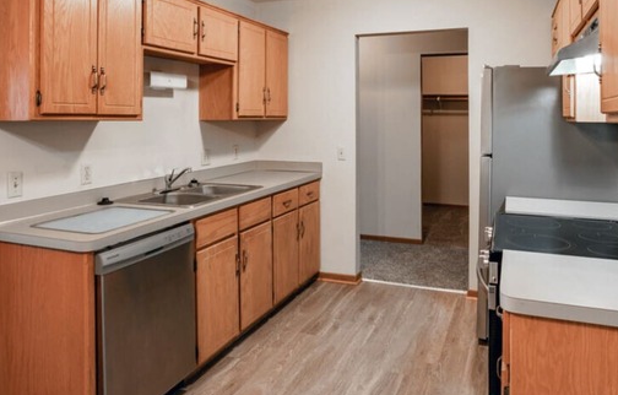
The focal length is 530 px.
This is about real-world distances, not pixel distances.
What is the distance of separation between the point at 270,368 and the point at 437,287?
1.91 meters

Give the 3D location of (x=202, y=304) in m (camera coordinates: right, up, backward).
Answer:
(-0.56, -0.56, -2.78)

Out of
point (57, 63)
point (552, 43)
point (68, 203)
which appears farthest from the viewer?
point (552, 43)

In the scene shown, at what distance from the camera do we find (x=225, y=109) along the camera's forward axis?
12.2 feet

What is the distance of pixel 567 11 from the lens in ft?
8.66

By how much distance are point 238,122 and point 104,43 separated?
1944mm

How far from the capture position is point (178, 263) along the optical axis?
2.51 m

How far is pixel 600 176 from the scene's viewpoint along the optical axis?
2.93 m

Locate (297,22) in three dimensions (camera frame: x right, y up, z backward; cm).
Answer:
(-10, 147, -442)

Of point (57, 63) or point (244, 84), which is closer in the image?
point (57, 63)

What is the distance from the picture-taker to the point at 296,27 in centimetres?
443

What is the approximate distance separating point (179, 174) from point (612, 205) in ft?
8.24

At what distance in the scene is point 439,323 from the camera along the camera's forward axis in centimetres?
360

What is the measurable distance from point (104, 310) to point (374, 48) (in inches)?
177

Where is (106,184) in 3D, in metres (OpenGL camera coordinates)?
(-1.14, 0.07, -2.94)

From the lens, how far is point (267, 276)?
3535mm

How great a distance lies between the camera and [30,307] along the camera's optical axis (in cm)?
212

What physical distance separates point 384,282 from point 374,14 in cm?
221

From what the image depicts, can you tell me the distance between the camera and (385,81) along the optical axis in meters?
5.82

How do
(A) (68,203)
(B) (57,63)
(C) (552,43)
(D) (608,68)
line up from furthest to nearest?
(C) (552,43)
(A) (68,203)
(B) (57,63)
(D) (608,68)

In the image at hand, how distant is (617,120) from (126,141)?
8.19 ft

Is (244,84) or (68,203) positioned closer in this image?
(68,203)

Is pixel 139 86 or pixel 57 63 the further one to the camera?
pixel 139 86
